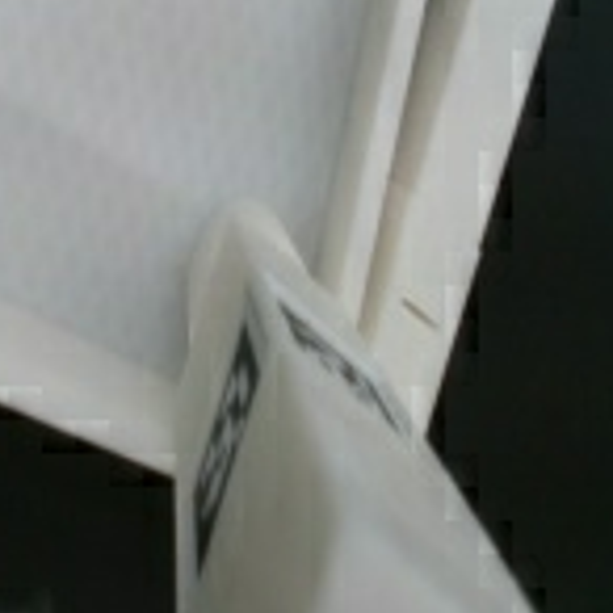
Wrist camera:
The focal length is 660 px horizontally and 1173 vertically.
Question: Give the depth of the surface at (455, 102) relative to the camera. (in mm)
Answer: 169 mm.

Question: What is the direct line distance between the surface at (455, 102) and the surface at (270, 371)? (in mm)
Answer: 95 mm.

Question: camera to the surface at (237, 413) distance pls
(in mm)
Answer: 102 mm.

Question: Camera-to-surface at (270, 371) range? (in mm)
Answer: 91 mm.

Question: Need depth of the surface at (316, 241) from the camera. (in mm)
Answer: 194 mm.

